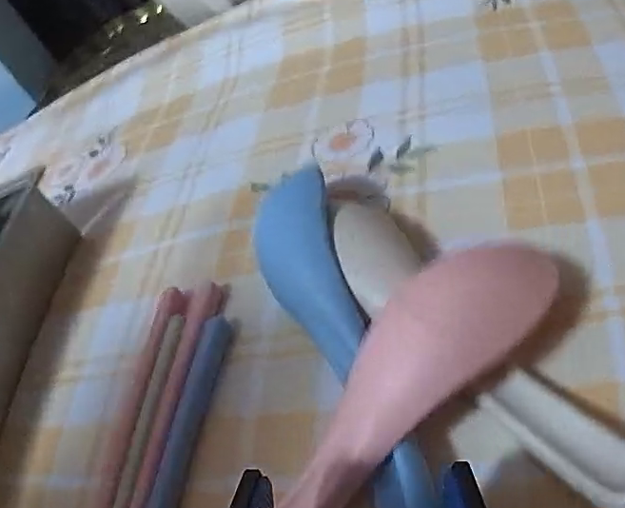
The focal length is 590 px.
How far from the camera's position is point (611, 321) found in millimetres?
141

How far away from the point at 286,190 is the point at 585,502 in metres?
0.130

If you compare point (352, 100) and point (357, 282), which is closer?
point (357, 282)

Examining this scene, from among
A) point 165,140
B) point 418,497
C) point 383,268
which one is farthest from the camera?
point 165,140

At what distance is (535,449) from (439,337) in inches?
1.38

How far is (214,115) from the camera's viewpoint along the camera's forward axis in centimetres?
30.0

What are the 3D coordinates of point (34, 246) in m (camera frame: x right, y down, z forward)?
(-0.127, -0.007, 0.249)

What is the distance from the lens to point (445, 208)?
7.50 inches

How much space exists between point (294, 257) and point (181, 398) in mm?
58

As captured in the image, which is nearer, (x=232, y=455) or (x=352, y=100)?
(x=232, y=455)

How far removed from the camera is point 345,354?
6.14 inches

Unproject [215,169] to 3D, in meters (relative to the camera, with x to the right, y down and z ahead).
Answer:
(-0.044, -0.039, 0.263)

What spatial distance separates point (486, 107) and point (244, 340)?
0.416 ft

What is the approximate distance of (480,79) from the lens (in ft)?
0.760

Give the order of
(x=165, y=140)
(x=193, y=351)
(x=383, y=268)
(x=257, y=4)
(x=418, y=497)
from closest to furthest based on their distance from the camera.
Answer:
1. (x=418, y=497)
2. (x=383, y=268)
3. (x=193, y=351)
4. (x=165, y=140)
5. (x=257, y=4)

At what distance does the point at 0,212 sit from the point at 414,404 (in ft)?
0.815

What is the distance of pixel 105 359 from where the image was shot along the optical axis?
21.3 centimetres

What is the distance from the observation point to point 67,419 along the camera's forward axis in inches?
7.93

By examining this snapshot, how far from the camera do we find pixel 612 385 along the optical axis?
12.9cm

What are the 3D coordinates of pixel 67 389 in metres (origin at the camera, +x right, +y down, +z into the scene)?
(-0.097, 0.050, 0.212)

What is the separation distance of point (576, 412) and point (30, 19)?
65.6cm

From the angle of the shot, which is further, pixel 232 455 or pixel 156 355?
pixel 156 355

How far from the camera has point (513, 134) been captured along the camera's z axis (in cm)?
20.2
